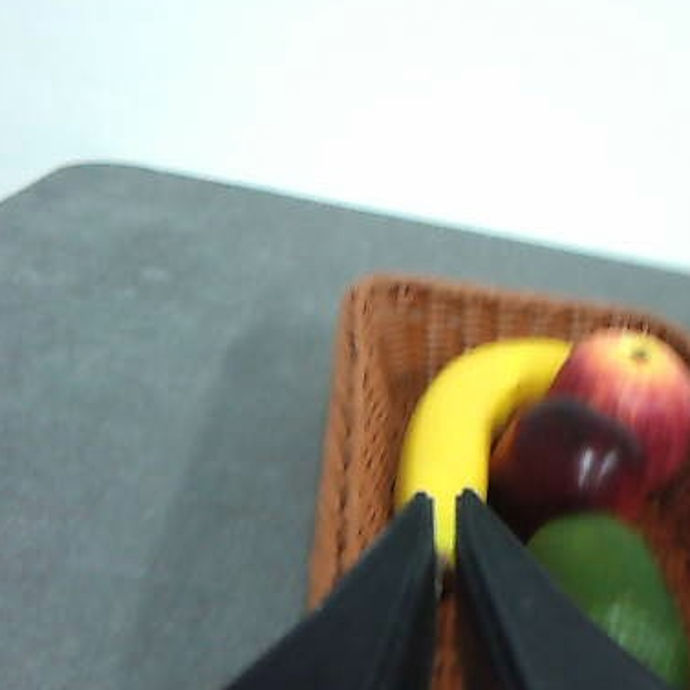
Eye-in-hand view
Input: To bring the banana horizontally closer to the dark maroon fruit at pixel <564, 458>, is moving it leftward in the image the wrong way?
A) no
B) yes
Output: B) yes
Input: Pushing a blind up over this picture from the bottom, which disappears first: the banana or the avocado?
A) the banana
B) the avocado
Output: B) the avocado
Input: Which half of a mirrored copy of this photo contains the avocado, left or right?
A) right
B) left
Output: B) left
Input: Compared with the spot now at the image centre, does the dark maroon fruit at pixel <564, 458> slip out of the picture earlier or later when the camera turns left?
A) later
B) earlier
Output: B) earlier
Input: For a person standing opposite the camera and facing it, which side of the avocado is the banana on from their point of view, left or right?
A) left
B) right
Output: B) right
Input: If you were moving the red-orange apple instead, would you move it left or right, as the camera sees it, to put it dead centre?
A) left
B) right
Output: A) left
